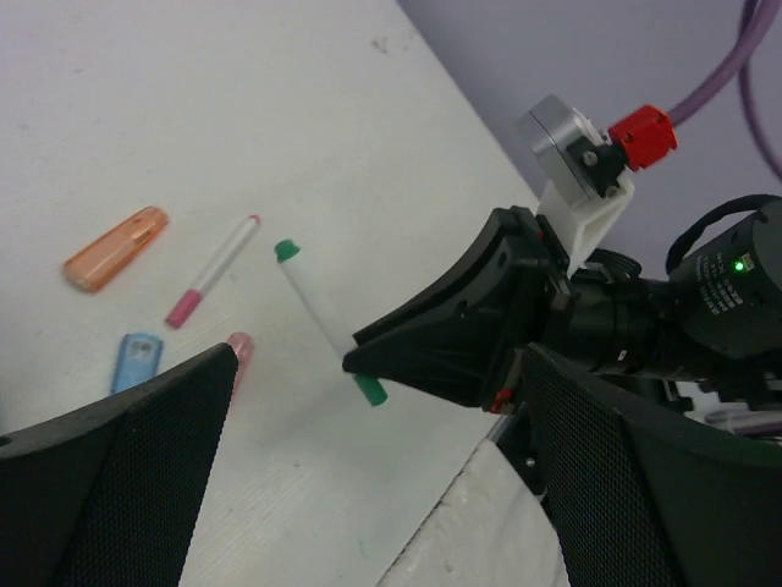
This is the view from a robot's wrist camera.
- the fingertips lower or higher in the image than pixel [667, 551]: higher
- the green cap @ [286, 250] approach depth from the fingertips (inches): 5.0
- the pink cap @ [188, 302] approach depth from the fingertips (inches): 6.3
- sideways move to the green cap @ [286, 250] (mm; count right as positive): -57
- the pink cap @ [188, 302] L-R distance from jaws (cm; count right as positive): -15.1
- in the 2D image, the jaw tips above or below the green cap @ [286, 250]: below
